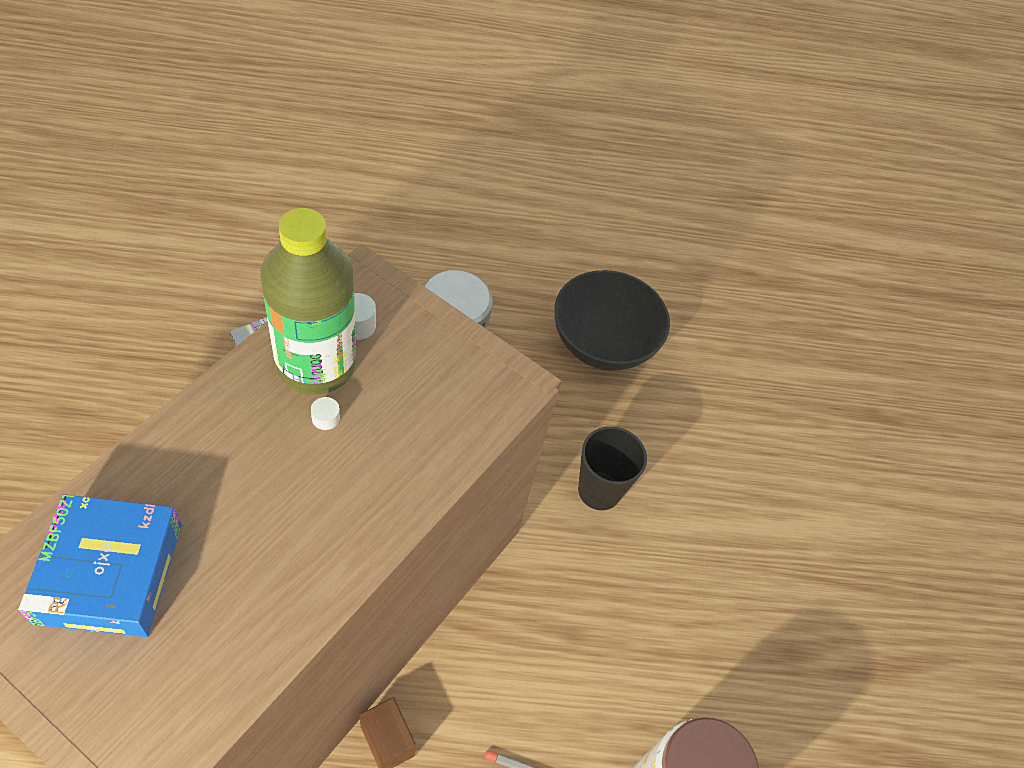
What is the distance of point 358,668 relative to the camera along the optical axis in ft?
2.426

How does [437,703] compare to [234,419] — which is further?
[437,703]

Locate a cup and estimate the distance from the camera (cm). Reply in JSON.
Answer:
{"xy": [611, 464], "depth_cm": 101.1}

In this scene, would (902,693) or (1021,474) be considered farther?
(1021,474)

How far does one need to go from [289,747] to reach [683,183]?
899 mm

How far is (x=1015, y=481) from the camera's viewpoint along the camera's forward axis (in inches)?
42.72

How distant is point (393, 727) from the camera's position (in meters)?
0.814

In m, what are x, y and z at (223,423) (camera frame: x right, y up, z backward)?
(-0.215, -0.029, -0.704)

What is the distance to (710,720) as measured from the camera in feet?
2.508

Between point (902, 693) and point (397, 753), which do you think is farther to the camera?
point (902, 693)

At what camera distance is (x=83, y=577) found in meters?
0.600

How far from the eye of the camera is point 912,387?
3.752 feet

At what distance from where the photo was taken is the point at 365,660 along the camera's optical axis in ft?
2.439

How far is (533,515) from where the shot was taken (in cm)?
99.2

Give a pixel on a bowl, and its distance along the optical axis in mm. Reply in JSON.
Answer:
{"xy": [611, 319], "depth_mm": 1142}

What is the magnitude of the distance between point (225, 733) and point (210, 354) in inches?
21.89

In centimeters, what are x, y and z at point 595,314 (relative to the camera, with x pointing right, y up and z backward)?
(10.1, 8.4, -114.2)

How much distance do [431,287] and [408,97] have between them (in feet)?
1.223

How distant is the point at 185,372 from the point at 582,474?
450mm
